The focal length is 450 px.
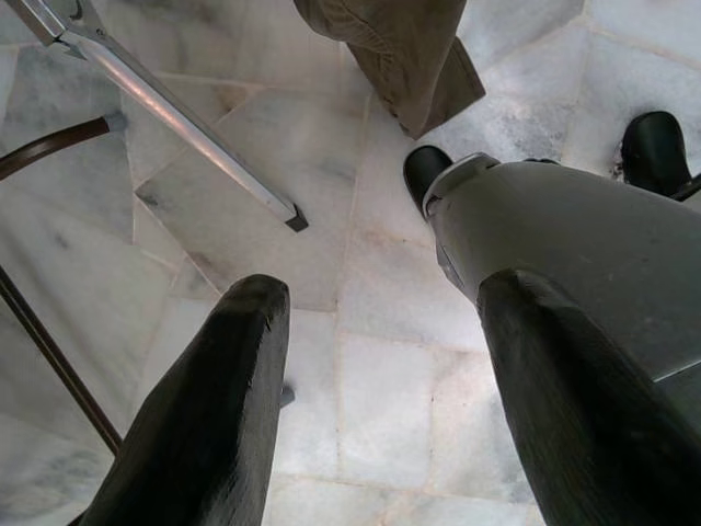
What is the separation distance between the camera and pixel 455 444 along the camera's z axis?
2.272 ft

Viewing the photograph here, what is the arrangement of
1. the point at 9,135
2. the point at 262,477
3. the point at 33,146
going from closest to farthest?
the point at 262,477, the point at 33,146, the point at 9,135

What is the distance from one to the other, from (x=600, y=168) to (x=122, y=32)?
2.190 ft

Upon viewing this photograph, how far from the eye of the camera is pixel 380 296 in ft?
2.130

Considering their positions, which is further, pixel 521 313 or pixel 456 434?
pixel 456 434

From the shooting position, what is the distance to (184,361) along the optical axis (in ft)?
0.218

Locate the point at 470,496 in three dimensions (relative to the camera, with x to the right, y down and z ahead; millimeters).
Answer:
(182, 377, 712)

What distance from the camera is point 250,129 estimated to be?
0.613m

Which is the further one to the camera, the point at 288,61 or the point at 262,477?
the point at 288,61

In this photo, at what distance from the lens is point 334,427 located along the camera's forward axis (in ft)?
2.306

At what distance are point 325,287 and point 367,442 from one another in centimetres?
26.0

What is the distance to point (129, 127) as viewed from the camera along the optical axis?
0.625 m

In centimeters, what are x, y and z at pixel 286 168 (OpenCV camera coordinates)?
(-9.7, -13.0, 62.0)

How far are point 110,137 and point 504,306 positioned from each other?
68.7cm

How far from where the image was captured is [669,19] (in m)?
0.547

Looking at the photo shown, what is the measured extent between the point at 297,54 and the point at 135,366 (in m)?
0.534

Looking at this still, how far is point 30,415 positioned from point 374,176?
28.04 inches

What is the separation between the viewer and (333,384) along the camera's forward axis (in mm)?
686

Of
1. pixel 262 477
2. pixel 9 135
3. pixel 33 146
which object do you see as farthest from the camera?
pixel 9 135

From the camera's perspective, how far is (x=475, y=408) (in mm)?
676

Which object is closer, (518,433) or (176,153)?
(518,433)

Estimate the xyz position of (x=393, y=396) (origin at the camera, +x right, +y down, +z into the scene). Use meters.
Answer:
(0.057, 0.205, 0.682)

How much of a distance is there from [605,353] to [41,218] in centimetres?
79.0
